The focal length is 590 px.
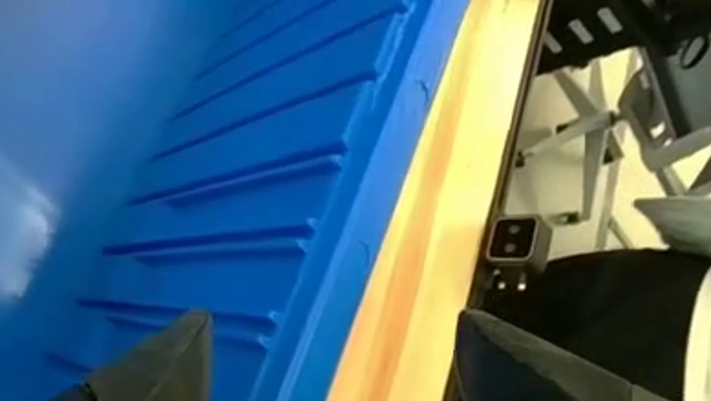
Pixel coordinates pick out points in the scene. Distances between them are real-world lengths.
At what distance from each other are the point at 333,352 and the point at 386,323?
30.7 centimetres

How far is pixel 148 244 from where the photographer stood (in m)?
0.269

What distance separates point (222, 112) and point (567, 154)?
7.118ft

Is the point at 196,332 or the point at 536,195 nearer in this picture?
the point at 196,332

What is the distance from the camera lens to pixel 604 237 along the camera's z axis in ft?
7.747

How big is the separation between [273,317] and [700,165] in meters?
2.026

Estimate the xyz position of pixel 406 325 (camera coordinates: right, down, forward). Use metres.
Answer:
(0.040, 0.103, 0.494)

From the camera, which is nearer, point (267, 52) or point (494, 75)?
point (267, 52)

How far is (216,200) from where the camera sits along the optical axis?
0.251 m

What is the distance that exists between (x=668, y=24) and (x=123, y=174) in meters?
0.760

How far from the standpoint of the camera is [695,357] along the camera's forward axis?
0.567 meters

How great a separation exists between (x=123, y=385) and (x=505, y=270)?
0.503 metres

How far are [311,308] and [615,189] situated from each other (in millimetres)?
2471

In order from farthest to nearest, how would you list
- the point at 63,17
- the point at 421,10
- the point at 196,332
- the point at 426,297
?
the point at 426,297 → the point at 63,17 → the point at 421,10 → the point at 196,332

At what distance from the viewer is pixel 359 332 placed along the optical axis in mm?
456

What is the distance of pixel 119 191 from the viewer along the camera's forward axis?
33.5 cm

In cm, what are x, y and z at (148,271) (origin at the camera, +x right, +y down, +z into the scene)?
(-9.3, 3.2, 25.7)

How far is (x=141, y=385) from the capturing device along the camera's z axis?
0.070m

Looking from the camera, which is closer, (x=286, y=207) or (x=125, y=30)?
(x=286, y=207)

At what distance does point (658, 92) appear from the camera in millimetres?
1745

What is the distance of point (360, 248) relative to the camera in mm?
190

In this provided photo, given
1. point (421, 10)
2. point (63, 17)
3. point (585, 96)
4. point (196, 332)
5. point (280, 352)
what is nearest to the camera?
point (196, 332)

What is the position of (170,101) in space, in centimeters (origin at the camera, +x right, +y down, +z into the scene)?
(-11.6, -6.2, 36.3)
